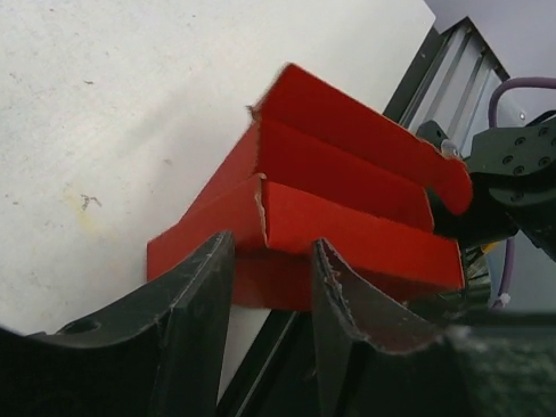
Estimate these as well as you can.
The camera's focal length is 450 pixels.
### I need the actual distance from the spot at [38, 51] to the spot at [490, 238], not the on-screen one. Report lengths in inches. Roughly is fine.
11 in.

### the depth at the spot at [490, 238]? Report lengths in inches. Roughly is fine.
11 in.

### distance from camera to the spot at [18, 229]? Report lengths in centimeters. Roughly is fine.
18 cm.

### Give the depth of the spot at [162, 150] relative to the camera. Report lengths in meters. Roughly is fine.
0.23 m.

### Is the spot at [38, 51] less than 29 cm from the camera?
Yes.

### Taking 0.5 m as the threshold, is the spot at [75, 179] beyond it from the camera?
No.

